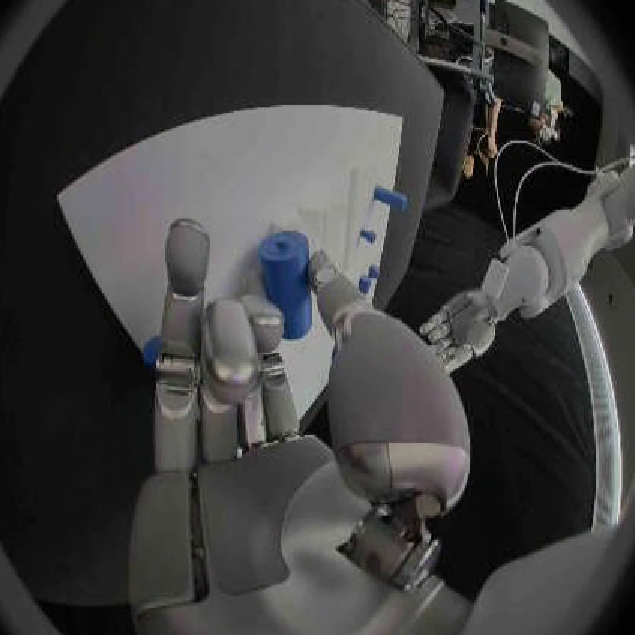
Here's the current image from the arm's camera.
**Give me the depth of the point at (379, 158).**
22.9 centimetres

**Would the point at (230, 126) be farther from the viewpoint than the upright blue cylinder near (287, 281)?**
No

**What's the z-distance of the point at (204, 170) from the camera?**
8.5 centimetres

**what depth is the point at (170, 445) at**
6.3 centimetres

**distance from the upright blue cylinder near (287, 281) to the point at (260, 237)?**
3.5 centimetres

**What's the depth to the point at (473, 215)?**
235.2 centimetres

